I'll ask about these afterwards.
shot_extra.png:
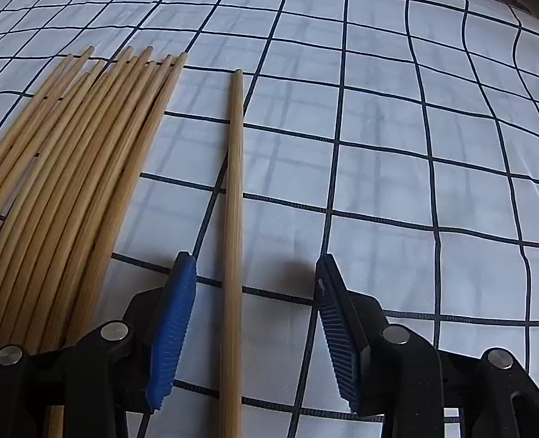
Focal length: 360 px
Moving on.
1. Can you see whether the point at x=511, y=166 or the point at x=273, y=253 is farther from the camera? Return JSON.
{"value": "point at x=511, y=166"}
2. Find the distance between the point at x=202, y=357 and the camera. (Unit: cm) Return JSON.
{"value_cm": 11.3}
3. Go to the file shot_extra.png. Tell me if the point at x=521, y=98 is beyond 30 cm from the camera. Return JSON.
{"value": false}
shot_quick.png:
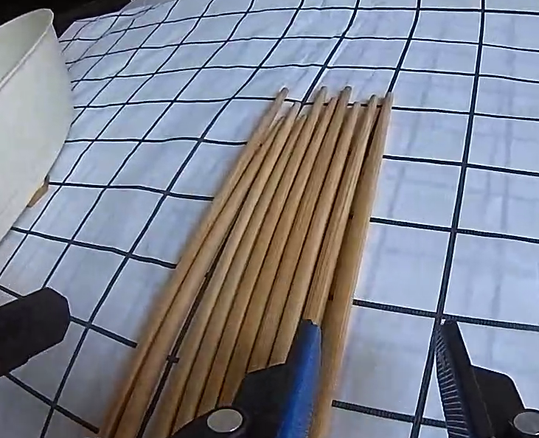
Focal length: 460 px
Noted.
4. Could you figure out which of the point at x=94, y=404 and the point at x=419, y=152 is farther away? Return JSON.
{"value": "point at x=419, y=152"}
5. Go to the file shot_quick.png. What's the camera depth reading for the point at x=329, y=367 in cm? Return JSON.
{"value_cm": 14.6}
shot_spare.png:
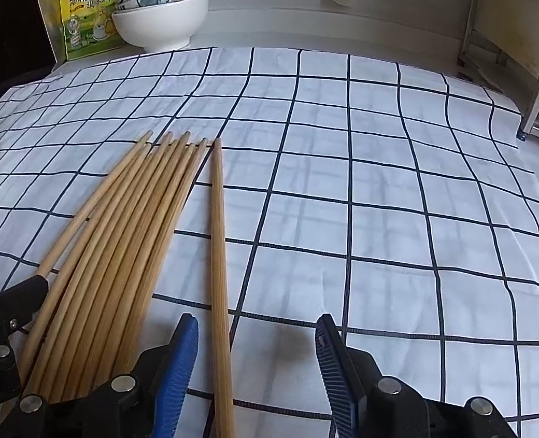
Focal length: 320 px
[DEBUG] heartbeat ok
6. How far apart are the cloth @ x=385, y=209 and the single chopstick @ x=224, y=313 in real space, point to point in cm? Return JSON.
{"value_cm": 10.7}
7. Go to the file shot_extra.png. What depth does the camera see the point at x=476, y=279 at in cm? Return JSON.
{"value_cm": 12.7}
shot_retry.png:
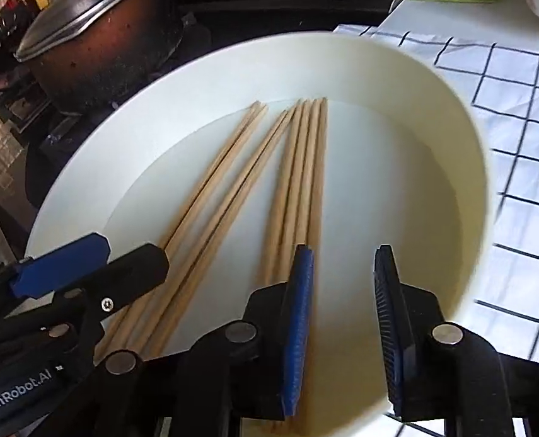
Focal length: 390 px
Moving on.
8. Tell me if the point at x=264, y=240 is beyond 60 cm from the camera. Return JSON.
{"value": false}
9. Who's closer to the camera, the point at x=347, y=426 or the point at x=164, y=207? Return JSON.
{"value": "point at x=347, y=426"}
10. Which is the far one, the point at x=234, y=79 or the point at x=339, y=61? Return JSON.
{"value": "point at x=234, y=79"}
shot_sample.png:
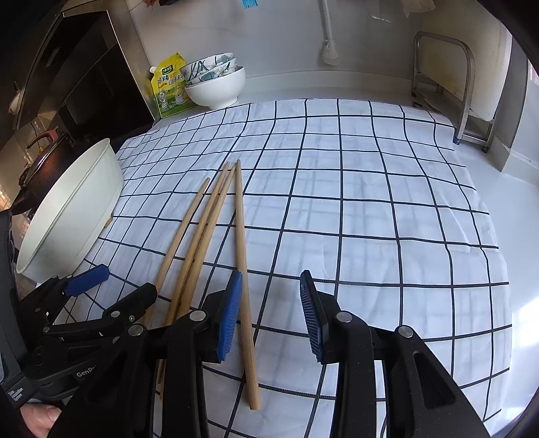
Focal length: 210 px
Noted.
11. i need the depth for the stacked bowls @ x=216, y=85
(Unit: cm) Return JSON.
{"value_cm": 31.4}
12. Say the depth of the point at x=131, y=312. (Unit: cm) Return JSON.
{"value_cm": 10.9}
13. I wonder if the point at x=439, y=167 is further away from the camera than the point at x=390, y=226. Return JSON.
{"value": true}
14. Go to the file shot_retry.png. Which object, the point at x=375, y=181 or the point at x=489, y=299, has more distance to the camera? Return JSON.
{"value": "point at x=375, y=181"}
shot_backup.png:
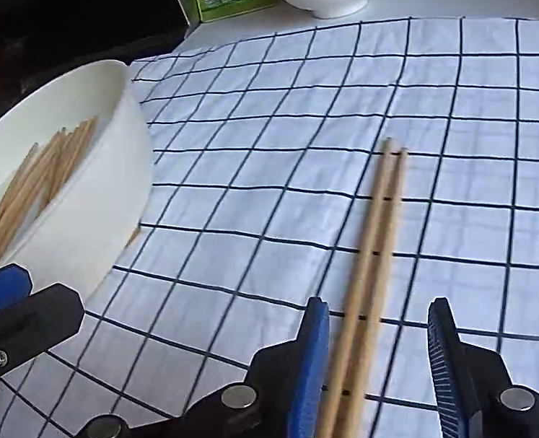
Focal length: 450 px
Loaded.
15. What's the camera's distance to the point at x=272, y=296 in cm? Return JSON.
{"value_cm": 23.6}
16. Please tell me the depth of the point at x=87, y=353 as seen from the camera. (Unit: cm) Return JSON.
{"value_cm": 25.9}
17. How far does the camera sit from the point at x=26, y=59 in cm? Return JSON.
{"value_cm": 78.0}
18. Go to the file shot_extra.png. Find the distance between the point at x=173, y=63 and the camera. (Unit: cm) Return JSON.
{"value_cm": 18.6}
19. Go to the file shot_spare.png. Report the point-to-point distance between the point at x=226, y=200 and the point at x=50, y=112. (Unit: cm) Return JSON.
{"value_cm": 26.9}
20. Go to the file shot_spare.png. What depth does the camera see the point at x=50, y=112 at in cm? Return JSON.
{"value_cm": 28.4}
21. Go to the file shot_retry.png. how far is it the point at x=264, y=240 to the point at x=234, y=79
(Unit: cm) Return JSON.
{"value_cm": 14.5}
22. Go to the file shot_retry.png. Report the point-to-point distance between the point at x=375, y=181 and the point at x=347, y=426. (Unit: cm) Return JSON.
{"value_cm": 15.8}
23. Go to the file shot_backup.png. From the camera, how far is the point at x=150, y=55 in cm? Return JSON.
{"value_cm": 58.9}
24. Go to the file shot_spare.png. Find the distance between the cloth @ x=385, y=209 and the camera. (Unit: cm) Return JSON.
{"value_cm": 17.5}
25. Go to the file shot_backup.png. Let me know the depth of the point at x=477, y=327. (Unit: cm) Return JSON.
{"value_cm": 18.0}
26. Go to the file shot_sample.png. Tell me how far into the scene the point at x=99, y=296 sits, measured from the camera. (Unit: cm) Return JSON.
{"value_cm": 15.9}
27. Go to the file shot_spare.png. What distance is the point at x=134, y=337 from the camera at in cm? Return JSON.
{"value_cm": 12.2}
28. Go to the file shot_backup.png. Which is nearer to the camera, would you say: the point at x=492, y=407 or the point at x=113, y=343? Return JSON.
{"value": "point at x=492, y=407"}
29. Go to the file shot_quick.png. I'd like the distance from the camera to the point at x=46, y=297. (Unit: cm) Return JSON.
{"value_cm": 13.2}
